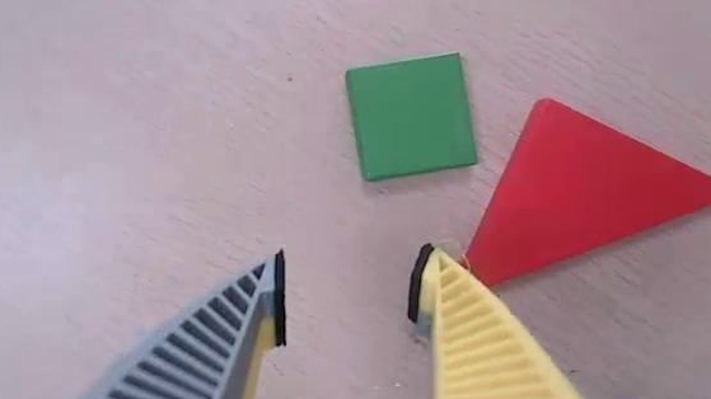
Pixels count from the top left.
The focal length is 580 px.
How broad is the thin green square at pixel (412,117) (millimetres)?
37 mm.

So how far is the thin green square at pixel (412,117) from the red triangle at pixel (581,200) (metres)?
0.061 m.

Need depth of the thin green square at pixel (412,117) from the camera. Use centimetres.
18.0 cm.

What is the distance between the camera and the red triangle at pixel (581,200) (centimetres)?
18.5 cm.

